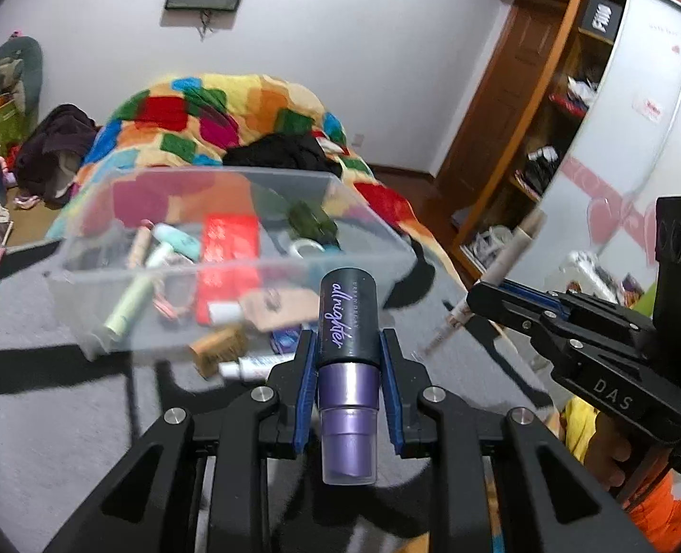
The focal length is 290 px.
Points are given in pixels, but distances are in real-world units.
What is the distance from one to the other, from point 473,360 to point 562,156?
4.991 feet

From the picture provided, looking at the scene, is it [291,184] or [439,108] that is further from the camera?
[439,108]

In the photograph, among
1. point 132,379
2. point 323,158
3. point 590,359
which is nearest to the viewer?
point 590,359

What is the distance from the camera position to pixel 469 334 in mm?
282

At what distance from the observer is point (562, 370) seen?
89mm

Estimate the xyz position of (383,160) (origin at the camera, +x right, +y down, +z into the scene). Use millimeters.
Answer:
(349, -939, 2231)

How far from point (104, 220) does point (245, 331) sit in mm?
170

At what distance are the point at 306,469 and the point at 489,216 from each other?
1.617m

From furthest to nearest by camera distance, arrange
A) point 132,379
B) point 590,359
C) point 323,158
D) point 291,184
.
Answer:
point 323,158 > point 291,184 > point 132,379 > point 590,359

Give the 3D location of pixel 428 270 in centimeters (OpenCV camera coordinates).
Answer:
(10.9, -0.7, 35.3)

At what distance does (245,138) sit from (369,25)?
1323 millimetres

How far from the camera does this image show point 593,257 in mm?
656

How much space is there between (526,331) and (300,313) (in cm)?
15.4

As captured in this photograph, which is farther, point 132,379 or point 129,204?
point 129,204

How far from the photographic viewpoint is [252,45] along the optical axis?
118.4cm

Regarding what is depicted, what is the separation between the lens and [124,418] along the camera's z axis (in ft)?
0.413

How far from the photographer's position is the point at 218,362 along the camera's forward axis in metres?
0.174

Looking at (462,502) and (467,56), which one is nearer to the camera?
(462,502)

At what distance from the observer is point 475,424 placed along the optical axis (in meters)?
0.064

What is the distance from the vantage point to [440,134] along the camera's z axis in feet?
7.170

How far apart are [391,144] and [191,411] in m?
2.324

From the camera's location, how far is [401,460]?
158 mm

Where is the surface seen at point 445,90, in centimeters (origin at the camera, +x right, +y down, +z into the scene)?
(81.6, -145.4, 185.4)
